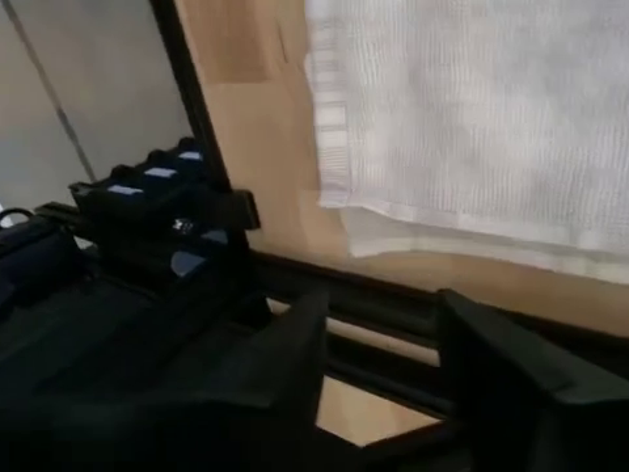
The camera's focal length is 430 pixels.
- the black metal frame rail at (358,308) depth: 23.6 cm
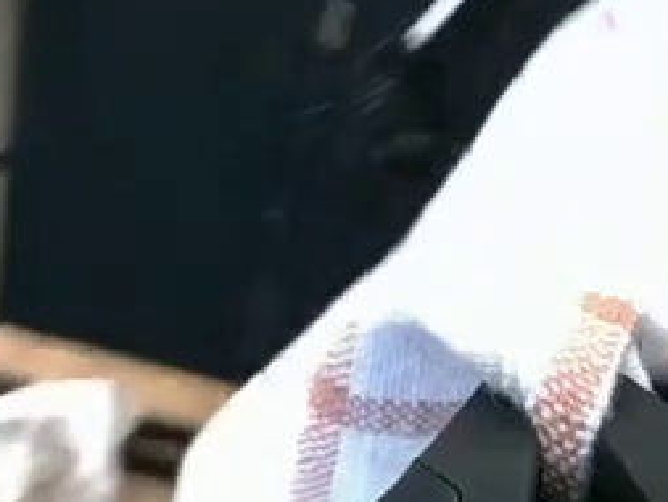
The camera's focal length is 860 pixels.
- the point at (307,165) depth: 149.5 cm
